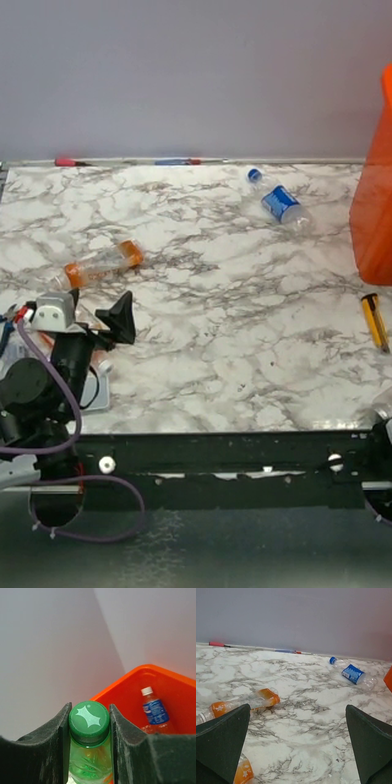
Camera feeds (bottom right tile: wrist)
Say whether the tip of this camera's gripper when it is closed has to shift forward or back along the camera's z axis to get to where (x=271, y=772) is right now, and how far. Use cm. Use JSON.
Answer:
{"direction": "forward", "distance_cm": 20.7}

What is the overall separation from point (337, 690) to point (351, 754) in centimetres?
25.5

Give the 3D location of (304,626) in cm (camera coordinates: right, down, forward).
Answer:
(4.6, -25.8, 70.0)

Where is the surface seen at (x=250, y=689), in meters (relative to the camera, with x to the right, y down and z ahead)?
(-0.139, 0.011, 0.528)

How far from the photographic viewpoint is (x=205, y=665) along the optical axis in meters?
0.575

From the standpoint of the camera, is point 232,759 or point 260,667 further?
point 260,667

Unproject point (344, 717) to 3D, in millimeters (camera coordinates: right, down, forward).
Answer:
(166, 103, 511)

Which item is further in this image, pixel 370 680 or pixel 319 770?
pixel 370 680

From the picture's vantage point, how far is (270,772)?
1.163ft

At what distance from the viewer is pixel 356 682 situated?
0.642m

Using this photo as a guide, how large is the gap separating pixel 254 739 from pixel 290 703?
16.1 centimetres

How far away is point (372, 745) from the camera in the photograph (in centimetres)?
8.9

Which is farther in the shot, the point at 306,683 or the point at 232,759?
the point at 306,683

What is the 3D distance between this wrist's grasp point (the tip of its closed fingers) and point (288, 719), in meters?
0.328

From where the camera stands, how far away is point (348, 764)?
1.304 feet

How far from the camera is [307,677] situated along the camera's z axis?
63.1 cm

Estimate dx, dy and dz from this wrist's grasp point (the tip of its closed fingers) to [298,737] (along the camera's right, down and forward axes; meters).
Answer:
(0.007, 0.119, 0.279)

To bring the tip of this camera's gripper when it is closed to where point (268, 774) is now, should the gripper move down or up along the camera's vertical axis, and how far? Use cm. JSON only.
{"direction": "down", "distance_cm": 17.4}

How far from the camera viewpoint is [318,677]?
0.642 metres

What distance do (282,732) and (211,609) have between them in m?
0.521

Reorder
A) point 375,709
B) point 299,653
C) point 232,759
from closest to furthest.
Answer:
1. point 232,759
2. point 375,709
3. point 299,653

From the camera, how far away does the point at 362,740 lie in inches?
4.08

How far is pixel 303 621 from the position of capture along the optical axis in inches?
26.90

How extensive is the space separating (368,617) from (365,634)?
0.255 feet

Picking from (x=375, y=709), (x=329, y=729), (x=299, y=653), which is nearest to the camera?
(x=329, y=729)

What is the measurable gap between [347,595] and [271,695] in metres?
0.507

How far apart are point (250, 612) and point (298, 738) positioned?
507 millimetres
